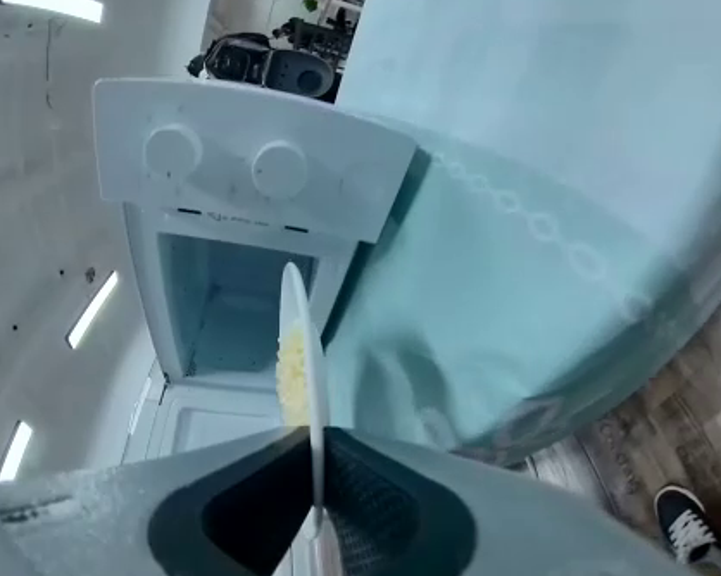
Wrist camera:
[request] what is distance of the point at 451,407 to the camera
No need to be exact.
[reply] It's about 15 cm away.
[request] Nearer to camera: the point at 249,306, or the point at 447,200?
[reply] Going with the point at 447,200.
[request] Please tell me the depth of the point at 299,157 as seen from the camera. No need to be exact.
[reply] It's 16 cm away.
[request] How far does the point at 152,275 lie from the point of view of this shot? No need to be exact.
[reply] Maybe 23 cm.
